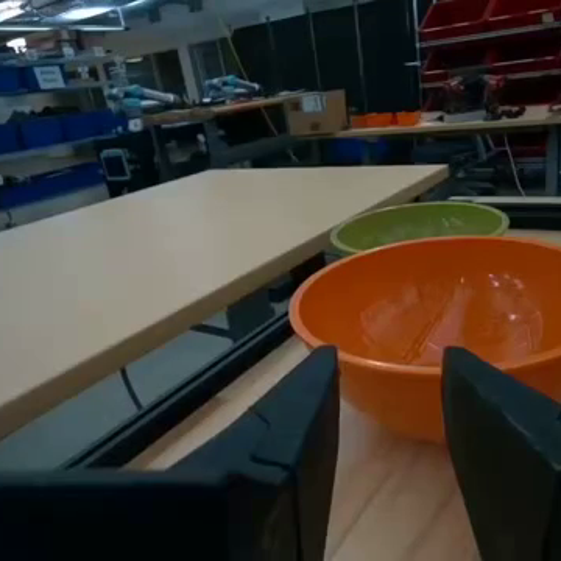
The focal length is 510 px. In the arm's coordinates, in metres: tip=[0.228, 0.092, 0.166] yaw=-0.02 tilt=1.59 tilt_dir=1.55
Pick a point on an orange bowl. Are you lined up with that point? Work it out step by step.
Orange bowl: pixel (458, 318)
Going straight down, the gripper lands: below the picture
Error right in the picture ~ 0.062 m
Error up in the picture ~ 0.295 m
Picture right, in the arm's axes = (cos(yaw), sin(yaw)) = (cos(-0.02), sin(-0.02)) = (1.000, -0.020)
Picture up, in the arm's axes = (-sin(yaw), cos(yaw)) = (0.020, 1.000)
Move = error right * picture right + error up * picture up = 0.062 * (1.000, -0.020) + 0.295 * (0.020, 1.000) = (0.068, 0.294) m
Target = tip + move = (0.228, 0.092) + (0.068, 0.294) = (0.296, 0.386) m
Length of the move = sqrt(0.068**2 + 0.294**2) = 0.302 m
Lined up (within 0.02 m)? 0.302 >= 0.02, so no
